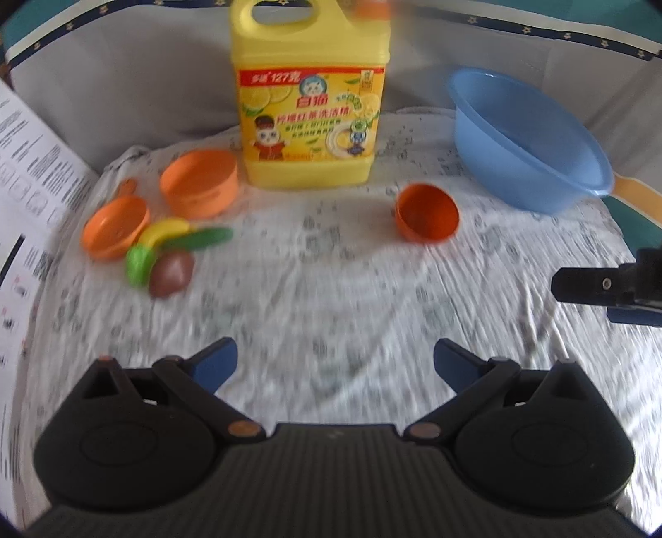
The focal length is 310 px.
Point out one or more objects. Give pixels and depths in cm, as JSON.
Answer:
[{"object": "cat-print cloth", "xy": [331, 298], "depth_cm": 26.3}]

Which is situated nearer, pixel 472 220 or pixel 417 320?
pixel 417 320

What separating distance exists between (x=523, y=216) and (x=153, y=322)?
0.433 meters

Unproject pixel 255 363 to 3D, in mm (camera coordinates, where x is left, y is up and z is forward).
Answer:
(61, -76, 225)

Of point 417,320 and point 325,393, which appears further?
point 417,320

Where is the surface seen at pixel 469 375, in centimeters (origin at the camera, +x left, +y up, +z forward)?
(-5.1, -4.2, 10.3)

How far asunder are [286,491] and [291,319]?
0.208 meters

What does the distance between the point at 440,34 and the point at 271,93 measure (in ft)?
0.993

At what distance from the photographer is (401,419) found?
204 millimetres

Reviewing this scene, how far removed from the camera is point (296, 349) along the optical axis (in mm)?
234

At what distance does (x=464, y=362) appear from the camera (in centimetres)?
10.9

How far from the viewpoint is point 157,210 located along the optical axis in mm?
316

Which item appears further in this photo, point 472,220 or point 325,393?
point 472,220

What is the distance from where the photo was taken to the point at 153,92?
13.97 inches

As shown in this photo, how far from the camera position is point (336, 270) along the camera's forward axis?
280mm

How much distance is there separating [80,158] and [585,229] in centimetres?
85.9

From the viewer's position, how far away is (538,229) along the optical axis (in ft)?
1.087

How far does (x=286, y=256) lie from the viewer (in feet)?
0.941
